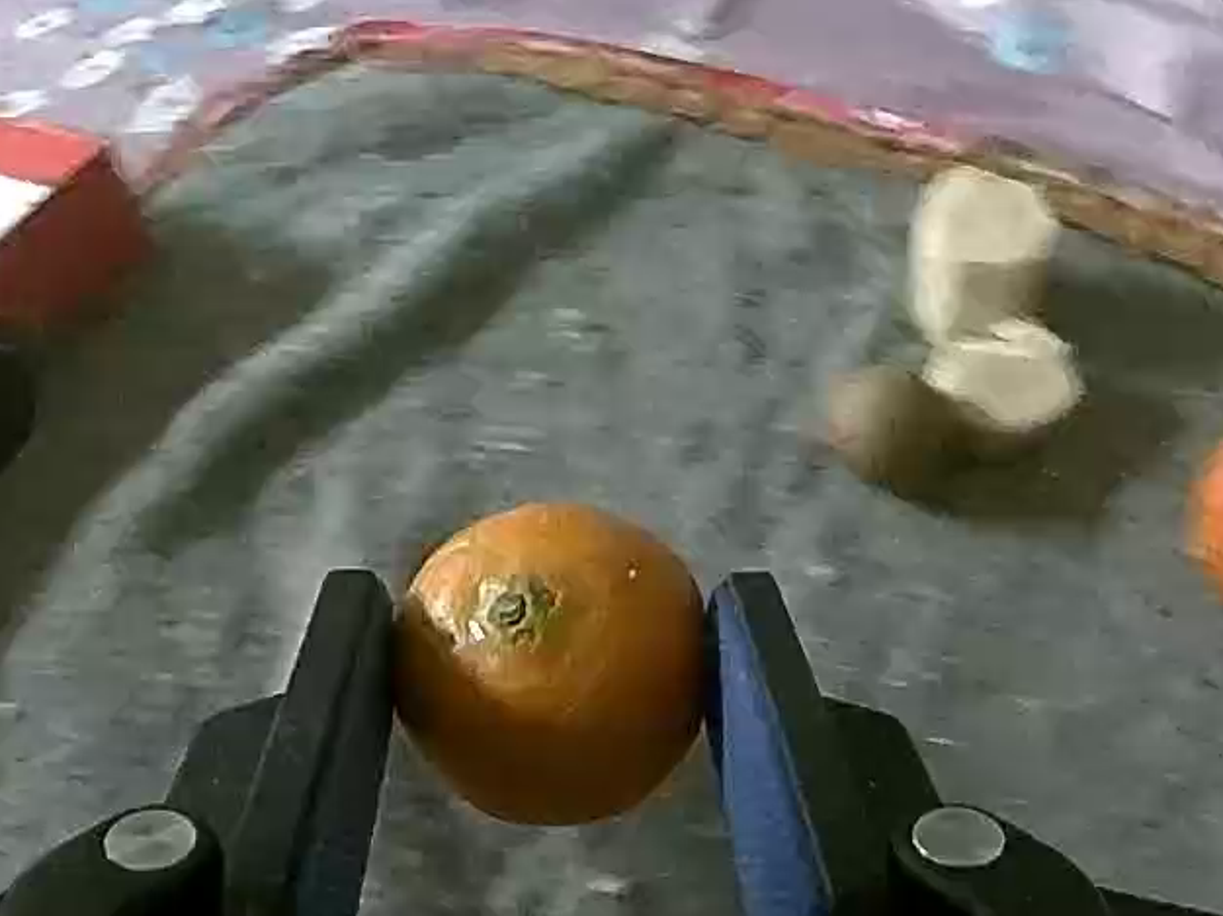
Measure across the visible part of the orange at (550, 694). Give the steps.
Real size: about 3.2 cm
Endpoints: (550, 502), (550, 823)
Size in the image = 823 - 502 = 321 px
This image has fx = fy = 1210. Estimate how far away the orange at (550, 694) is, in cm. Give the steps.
Distance = focal length * real size / size in the image = 1210 * 3.2 / 321 = 12.1 cm
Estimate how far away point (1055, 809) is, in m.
0.17
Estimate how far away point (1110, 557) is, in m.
0.20
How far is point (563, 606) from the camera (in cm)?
11.2
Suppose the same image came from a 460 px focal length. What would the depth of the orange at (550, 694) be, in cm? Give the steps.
Distance = focal length * real size / size in the image = 460 * 3.2 / 321 = 4.6 cm
